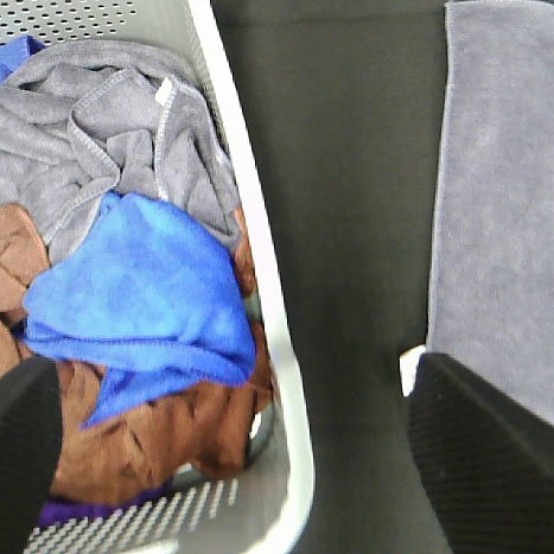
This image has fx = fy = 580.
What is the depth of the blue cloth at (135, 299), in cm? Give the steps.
Real span: about 14.6 cm
Edge pixels: (26, 330), (233, 272)
Span in the image = sqrt((233 - 26)^2 + (330 - 272)^2) = 215 px
Depth = focal length * real span / span in the image = 580 * 14.6 / 215 = 39.4 cm
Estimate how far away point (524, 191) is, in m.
0.445
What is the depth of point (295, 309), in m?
0.441
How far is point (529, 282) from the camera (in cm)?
43.3
